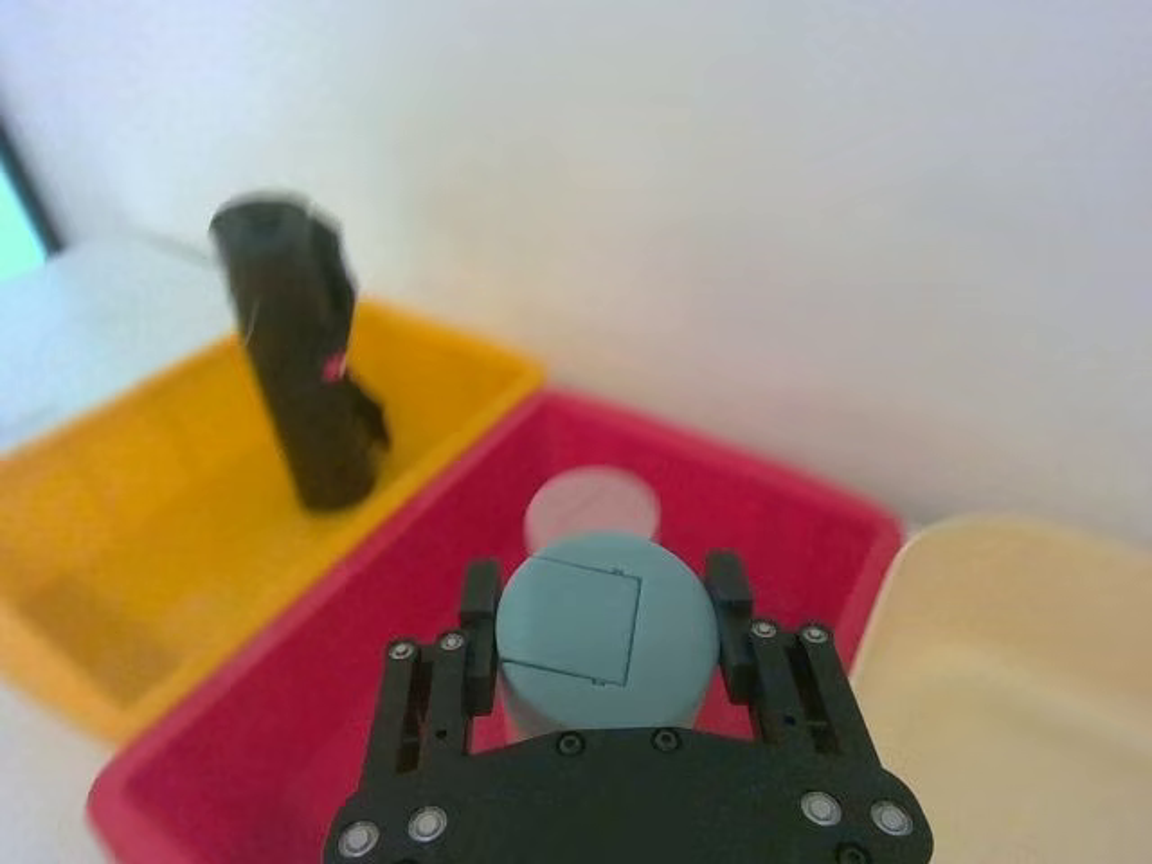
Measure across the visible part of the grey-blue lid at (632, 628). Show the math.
Real span ≈ 4.7 cm
Endpoints: (497, 636), (714, 624)
Apparent span = √((714 - 497)² + (636 - 624)²) = 217 px
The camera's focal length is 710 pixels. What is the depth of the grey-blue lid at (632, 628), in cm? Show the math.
Depth = focal length × real span / apparent span = 710 × 4.7 / 217 = 15.4 cm
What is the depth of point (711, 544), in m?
0.335
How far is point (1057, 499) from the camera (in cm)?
32.7
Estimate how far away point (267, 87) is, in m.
0.454
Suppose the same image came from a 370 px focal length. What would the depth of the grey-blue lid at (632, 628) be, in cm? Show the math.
Depth = focal length × real span / apparent span = 370 × 4.7 / 217 = 8.0 cm
